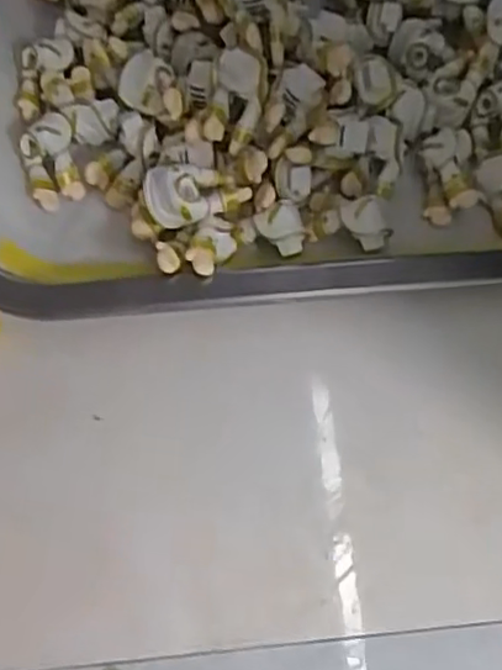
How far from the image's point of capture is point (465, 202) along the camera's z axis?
0.255 metres

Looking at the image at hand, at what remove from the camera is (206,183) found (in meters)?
0.242

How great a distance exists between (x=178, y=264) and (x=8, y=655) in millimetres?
126

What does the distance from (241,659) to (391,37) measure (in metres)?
0.223

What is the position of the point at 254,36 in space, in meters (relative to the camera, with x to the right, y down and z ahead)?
(0.001, -0.096, 0.244)

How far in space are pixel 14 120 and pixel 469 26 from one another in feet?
0.565

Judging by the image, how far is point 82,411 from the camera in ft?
0.773

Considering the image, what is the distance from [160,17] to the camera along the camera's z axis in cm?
27.4

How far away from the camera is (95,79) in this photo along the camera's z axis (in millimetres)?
271

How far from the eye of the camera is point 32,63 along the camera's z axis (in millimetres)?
273

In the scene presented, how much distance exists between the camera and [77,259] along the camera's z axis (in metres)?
0.255

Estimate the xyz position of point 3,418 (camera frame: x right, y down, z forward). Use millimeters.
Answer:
(-79, 27, 236)

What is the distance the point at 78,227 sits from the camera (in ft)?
0.853

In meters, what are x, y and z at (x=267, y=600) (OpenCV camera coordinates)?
(0.005, 0.079, 0.214)

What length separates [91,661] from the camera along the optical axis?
0.207 meters

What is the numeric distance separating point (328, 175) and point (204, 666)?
16.5 cm

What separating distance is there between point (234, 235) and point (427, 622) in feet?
0.447
